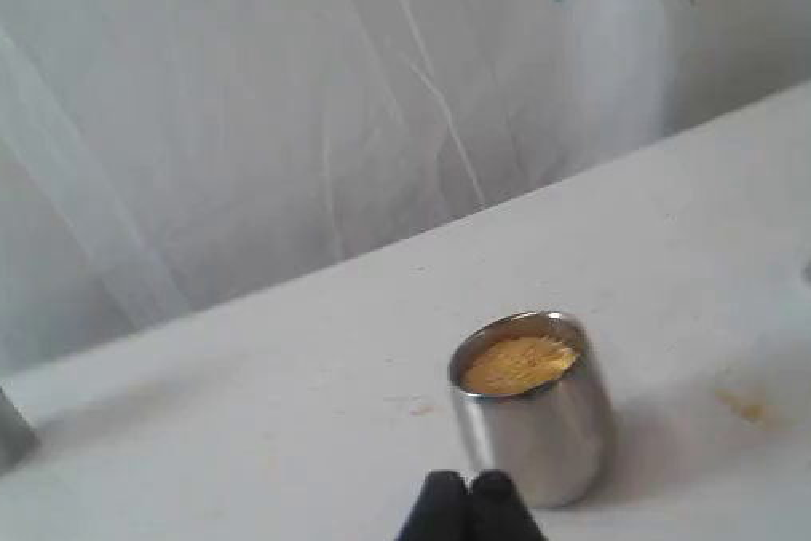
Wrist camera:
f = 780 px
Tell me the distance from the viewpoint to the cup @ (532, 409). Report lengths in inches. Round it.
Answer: 13 inches, roughly.
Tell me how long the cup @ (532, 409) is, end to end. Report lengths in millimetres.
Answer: Estimated 96 millimetres.
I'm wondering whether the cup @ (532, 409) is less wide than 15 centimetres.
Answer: yes
